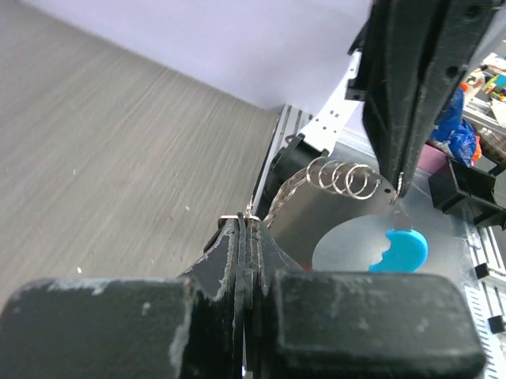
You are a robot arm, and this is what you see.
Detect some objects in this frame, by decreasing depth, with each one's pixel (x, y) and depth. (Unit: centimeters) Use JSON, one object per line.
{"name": "blue plastic object", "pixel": [462, 144], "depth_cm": 73.3}
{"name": "black plastic box", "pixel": [462, 192], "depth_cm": 68.0}
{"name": "blue plastic object", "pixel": [408, 250], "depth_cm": 21.7}

